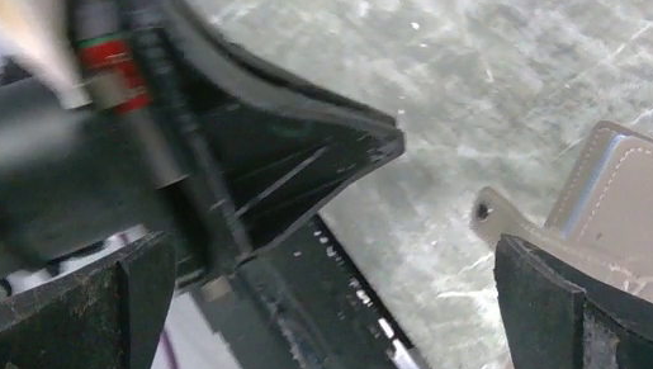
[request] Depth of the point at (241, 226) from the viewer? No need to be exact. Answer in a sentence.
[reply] The z-distance from the camera to the point at (241, 226) is 194 mm.
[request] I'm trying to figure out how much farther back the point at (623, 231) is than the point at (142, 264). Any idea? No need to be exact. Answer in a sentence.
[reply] From the camera, the point at (623, 231) is more distant than the point at (142, 264) by 94 mm.
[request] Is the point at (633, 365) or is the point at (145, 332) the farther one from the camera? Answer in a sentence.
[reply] Between the point at (145, 332) and the point at (633, 365), the one that lies farther from the camera is the point at (145, 332).
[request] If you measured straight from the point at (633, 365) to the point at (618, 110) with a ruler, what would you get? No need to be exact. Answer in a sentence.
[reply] The segment joining the point at (633, 365) and the point at (618, 110) has a length of 181 mm.
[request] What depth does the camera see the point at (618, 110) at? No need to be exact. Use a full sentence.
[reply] The distance from the camera to the point at (618, 110) comes out to 225 mm.
